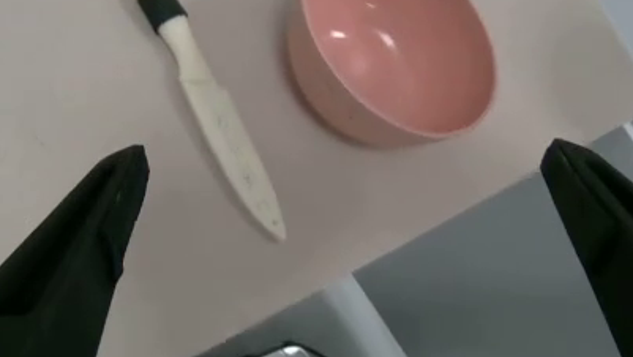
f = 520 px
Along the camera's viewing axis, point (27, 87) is 28.5 cm out.
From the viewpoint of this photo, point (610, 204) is 10.4 cm away.
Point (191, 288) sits 28.8 cm from the camera.
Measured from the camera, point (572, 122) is 51.8 cm away.
